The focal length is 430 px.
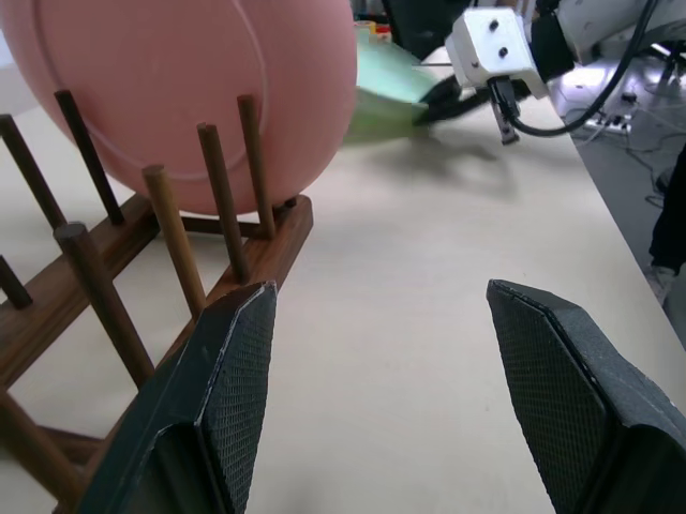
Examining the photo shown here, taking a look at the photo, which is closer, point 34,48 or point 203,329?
point 203,329

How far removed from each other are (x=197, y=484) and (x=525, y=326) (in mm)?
64

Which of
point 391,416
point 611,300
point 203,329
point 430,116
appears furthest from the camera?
point 430,116

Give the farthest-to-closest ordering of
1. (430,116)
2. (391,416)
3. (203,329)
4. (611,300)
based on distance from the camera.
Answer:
(430,116), (611,300), (391,416), (203,329)

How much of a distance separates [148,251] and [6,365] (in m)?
0.10

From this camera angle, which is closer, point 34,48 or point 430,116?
point 34,48

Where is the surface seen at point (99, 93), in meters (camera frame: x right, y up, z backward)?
(-0.124, 0.084, -0.211)

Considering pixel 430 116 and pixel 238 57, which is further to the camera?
pixel 430 116

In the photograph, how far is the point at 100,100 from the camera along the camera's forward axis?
0.21 metres

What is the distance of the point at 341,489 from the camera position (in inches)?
5.64

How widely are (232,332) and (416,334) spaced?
0.14 meters

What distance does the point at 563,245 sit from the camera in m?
0.26

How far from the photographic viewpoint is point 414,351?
0.630 ft

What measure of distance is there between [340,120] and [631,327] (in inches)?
6.89

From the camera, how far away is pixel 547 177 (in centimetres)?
32.5

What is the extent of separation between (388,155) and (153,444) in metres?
0.33

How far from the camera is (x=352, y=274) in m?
0.24

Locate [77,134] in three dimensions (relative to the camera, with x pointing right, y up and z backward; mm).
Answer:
(-139, 65, -218)

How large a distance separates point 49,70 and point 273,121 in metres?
0.12

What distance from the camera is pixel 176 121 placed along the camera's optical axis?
212 mm

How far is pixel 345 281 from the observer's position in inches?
9.17

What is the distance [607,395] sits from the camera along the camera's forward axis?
0.06 m

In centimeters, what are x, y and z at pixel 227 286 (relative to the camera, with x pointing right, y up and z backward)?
(-5.7, -1.3, -20.8)
